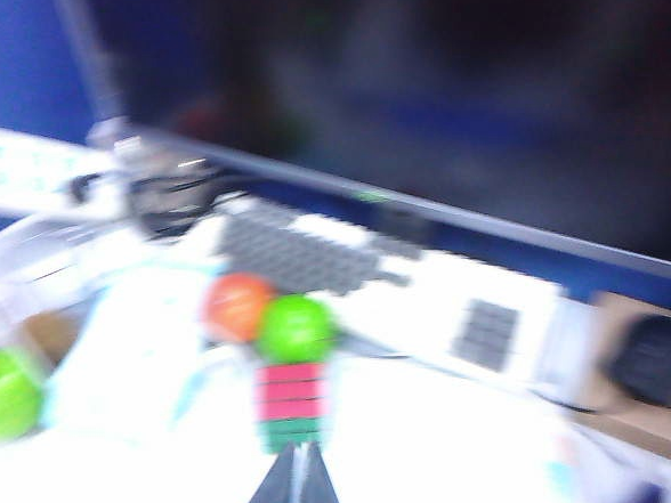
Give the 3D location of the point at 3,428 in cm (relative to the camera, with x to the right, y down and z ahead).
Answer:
(-29.2, 15.6, 46.6)

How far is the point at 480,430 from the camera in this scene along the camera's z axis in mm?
481

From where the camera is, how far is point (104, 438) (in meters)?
0.50

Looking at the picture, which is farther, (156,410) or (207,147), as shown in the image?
(207,147)

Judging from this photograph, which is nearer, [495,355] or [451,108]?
[451,108]

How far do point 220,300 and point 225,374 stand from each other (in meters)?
0.08

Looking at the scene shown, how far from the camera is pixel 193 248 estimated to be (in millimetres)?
658

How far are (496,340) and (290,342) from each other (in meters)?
0.21

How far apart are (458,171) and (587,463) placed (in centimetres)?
28.6

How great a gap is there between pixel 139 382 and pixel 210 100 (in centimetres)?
27.7

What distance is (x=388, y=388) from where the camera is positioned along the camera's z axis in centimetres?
52.2

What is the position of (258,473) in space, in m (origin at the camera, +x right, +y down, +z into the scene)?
(-0.068, 0.198, 0.467)

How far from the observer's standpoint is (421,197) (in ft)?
1.53

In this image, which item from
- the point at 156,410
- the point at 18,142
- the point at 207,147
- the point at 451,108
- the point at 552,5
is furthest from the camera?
the point at 18,142

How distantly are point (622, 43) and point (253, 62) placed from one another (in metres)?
0.29

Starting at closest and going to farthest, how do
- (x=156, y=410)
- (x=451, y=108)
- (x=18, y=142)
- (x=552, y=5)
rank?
1. (x=552, y=5)
2. (x=451, y=108)
3. (x=156, y=410)
4. (x=18, y=142)

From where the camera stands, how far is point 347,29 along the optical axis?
1.306 feet

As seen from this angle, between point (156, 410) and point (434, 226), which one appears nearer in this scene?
point (156, 410)

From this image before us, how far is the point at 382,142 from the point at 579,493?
341 millimetres

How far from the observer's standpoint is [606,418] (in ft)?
1.56

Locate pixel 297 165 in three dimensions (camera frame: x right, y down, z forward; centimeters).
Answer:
(-3.8, -8.4, 51.2)

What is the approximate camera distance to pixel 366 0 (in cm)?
37.7

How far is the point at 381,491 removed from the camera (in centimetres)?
44.1
